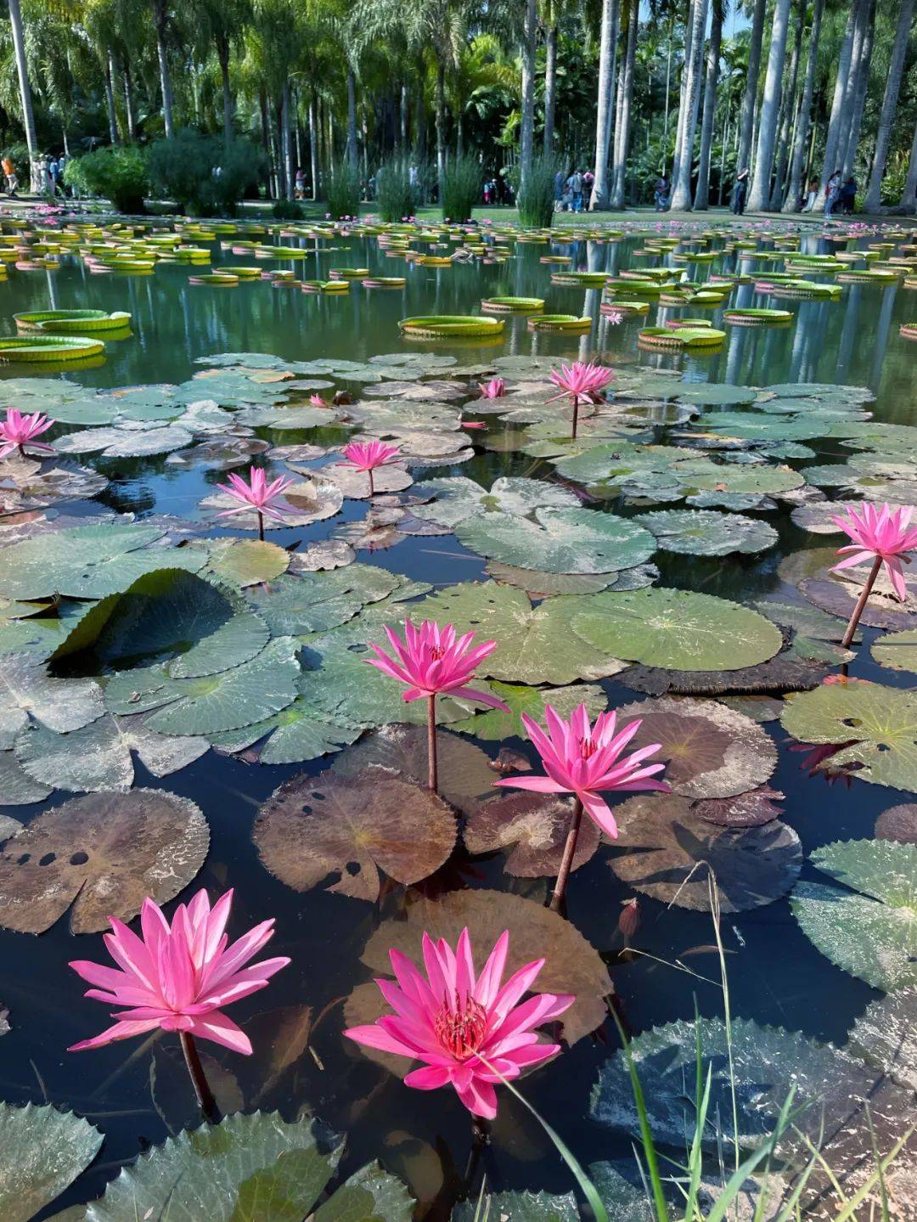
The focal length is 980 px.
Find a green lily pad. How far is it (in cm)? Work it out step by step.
Location: (675, 629)
Opposite edges: (548, 605), (780, 642)
Apparent size = sqrt((780 - 548)^2 + (642 - 605)^2) = 235 px
Real size: about 34.7 cm
Distance from the camera = focal length * real size / apparent size = 980 * 34.7 / 235 = 144.7 cm
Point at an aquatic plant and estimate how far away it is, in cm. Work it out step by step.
Location: (180, 979)
Opposite edges: (67, 1050), (272, 935)
Apparent size = sqrt((272 - 67)^2 + (1050 - 935)^2) = 235 px
Real size: about 18.2 cm
Distance from the camera = focal length * real size / apparent size = 980 * 18.2 / 235 = 75.9 cm
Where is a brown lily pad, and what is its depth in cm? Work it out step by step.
Location: (484, 934)
Opposite edges: (362, 956), (601, 958)
Apparent size = sqrt((601 - 362)^2 + (958 - 956)^2) = 239 px
Real size: about 23.0 cm
Distance from the camera = focal length * real size / apparent size = 980 * 23.0 / 239 = 94.3 cm
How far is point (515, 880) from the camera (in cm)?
103.8
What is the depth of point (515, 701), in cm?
129.5
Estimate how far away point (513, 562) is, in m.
1.653
